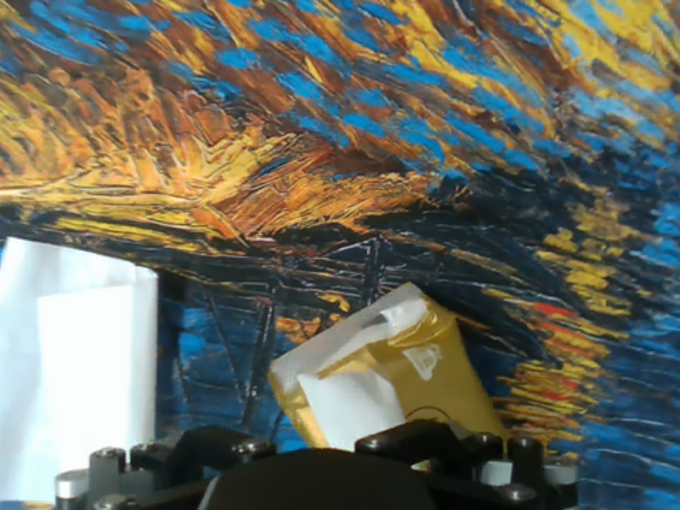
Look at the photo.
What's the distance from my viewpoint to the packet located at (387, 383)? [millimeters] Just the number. 287
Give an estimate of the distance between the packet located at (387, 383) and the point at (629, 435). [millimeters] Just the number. 182
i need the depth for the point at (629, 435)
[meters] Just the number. 0.381
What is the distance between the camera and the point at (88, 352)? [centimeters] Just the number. 31.5
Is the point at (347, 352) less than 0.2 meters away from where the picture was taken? no
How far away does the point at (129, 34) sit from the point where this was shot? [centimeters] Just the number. 31.3
